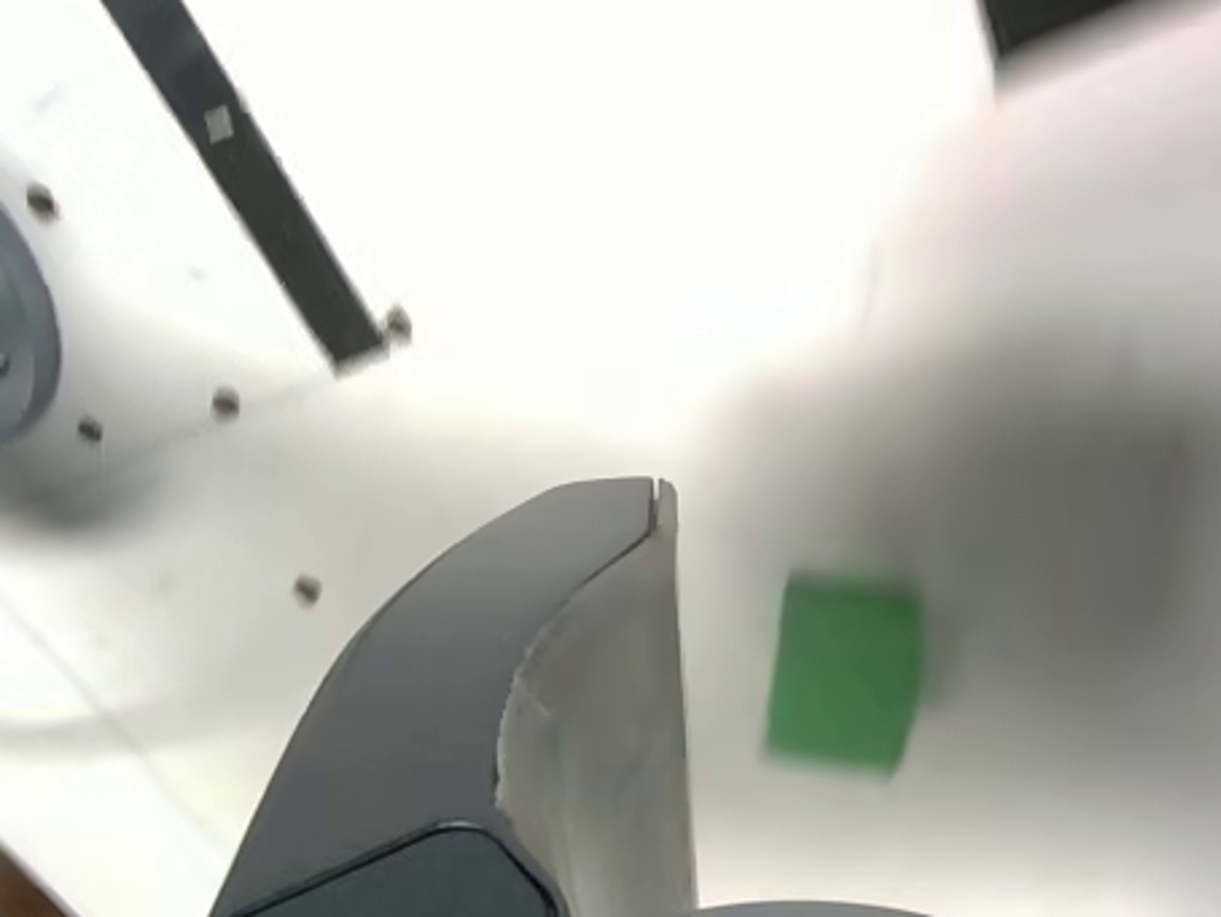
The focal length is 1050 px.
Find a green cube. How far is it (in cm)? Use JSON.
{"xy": [845, 670], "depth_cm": 32.7}
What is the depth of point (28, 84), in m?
0.269
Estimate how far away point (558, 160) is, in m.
0.257
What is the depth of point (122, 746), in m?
0.408
